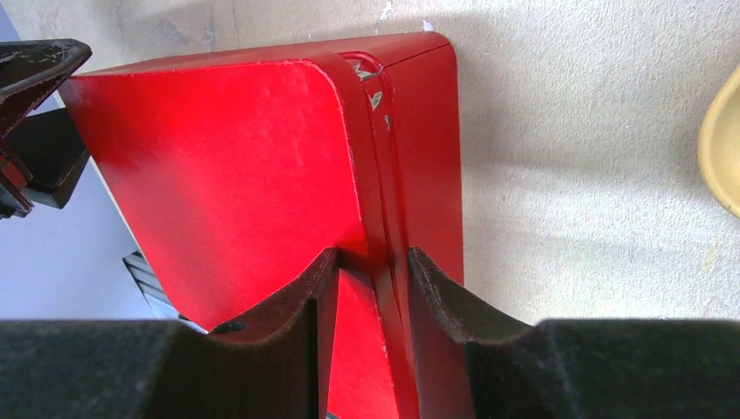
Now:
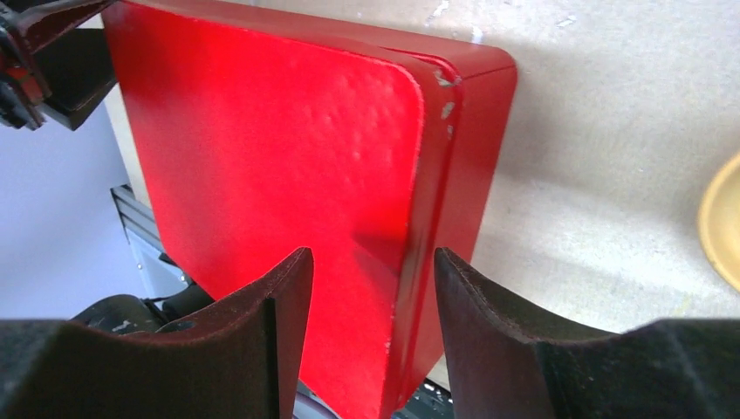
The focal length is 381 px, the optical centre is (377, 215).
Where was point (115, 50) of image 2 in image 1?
[81, 124]
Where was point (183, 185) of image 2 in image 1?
[177, 242]
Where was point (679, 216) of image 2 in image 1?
[680, 166]
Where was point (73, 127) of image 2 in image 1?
[60, 205]
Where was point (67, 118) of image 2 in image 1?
[51, 196]
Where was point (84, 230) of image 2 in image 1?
[105, 303]
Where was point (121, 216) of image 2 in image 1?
[138, 282]
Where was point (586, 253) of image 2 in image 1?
[593, 225]
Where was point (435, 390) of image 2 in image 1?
hidden
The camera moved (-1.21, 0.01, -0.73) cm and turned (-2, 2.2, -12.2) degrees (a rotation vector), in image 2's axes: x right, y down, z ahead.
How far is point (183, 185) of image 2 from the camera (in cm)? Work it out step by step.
Same point in image 1: (177, 242)
Lens distortion: small
With the camera's turn undone = (177, 242) rotated by (2, -2.2, 12.2) degrees = (158, 184)
Parallax in x = 158 - 183 = -25 px
Pixels from centre = 158 - 377 = -219 px
Depth = (focal length * move right - pixels from centre * move ahead) / parallax = (381 * (-1.21) - (-219) * (-0.73)) / (-25) = (-461.01 - 159.87) / (-25) = -620.88 / (-25) = 24.8 cm
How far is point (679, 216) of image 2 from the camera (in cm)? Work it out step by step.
Same point in image 1: (680, 166)
Lens distortion: small
With the camera's turn undone = (680, 166) rotated by (2, -2.2, 12.2) degrees = (662, 216)
Parallax in x = 662 - 679 = -17 px
Pixels from centre = 662 - 377 = 285 px
Depth = (focal length * move right - pixels from centre * move ahead) / parallax = (381 * (-1.21) - 285 * (-0.73)) / (-17) = (-461.01 - (-208.05)) / (-17) = -252.96 / (-17) = 14.9 cm
